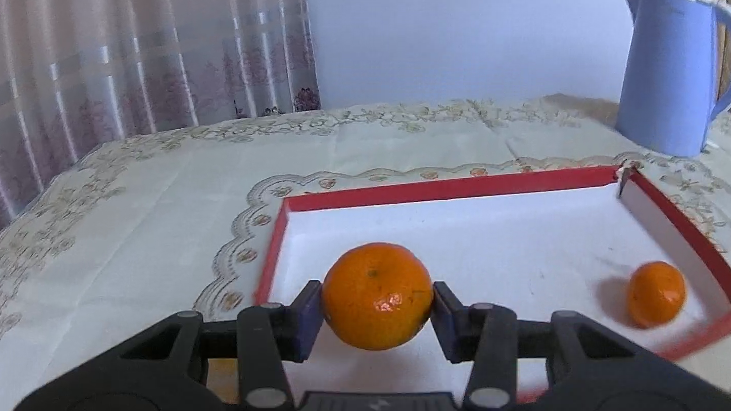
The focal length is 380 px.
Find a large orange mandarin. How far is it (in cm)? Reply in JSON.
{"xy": [378, 295], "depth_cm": 12.0}
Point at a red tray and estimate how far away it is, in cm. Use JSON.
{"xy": [441, 183], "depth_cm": 30.1}
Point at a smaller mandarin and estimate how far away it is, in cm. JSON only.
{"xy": [656, 293], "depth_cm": 17.9}
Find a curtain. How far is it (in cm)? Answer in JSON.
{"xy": [134, 1], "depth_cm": 66.9}
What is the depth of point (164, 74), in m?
0.79
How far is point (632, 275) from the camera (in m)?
0.20
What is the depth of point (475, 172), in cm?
38.7
